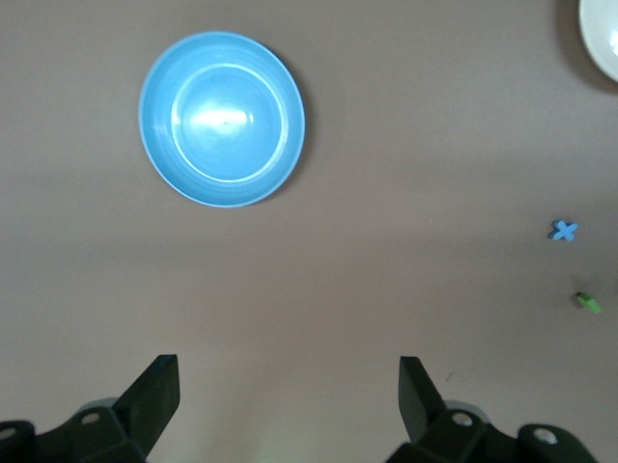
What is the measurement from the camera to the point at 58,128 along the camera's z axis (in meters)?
0.479

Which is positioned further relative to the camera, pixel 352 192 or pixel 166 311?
pixel 166 311

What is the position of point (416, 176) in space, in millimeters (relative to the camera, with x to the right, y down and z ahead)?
(130, -74, 465)

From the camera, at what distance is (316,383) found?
0.552 m

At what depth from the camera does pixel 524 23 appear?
414mm

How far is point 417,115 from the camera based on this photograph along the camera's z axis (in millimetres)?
446

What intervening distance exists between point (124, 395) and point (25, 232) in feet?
1.743

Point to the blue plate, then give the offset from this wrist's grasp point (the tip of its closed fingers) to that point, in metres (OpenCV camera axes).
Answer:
(222, 118), offset (-0.099, -0.207, 0.294)

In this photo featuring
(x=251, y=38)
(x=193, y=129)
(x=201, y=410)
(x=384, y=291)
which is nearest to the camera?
(x=251, y=38)

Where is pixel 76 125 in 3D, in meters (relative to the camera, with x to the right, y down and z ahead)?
(-0.303, -0.141, 0.477)

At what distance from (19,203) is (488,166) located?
0.620 meters

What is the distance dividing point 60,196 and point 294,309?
1.162 feet

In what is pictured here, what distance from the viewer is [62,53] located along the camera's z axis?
455mm

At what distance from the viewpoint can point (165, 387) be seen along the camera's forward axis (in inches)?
5.42

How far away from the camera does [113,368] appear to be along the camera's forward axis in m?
0.569

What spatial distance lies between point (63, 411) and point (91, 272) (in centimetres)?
25.5

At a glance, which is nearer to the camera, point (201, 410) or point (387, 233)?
point (387, 233)

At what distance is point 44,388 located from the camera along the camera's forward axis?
23.11 inches
